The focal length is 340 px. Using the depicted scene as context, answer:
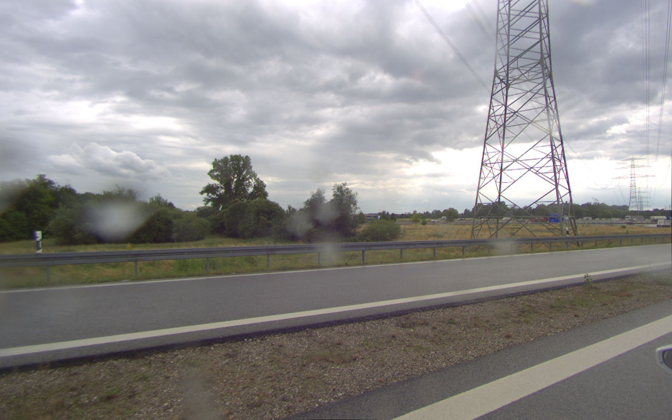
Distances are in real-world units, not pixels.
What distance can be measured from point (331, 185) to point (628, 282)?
53.7 metres

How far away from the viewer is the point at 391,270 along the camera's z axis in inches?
404

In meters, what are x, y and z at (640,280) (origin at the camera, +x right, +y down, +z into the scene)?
(7.76, 1.67, 8.85)

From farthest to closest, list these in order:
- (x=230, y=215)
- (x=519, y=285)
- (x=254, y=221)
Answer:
(x=230, y=215), (x=254, y=221), (x=519, y=285)

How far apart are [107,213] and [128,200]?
13.8 feet

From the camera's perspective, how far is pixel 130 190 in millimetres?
73891

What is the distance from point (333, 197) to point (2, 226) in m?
62.8

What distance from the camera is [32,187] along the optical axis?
74383mm

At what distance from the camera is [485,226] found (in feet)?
139

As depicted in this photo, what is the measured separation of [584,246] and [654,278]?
44.0 ft

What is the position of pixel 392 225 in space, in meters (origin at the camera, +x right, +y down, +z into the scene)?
(9.00, 2.10, 57.13)

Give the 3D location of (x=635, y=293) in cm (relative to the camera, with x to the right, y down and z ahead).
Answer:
(608, 159, 705)

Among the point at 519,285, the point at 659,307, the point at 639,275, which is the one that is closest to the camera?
the point at 659,307

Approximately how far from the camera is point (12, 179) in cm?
7545

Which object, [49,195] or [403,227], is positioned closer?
[403,227]

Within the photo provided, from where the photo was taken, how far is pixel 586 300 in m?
6.38

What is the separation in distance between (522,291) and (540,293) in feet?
1.37

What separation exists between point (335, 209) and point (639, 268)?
50321 millimetres

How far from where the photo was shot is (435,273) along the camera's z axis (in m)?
9.45

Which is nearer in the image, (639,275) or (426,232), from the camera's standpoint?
(639,275)

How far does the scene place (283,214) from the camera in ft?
238

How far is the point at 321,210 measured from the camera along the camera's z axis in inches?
2315

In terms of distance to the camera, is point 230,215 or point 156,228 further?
point 230,215
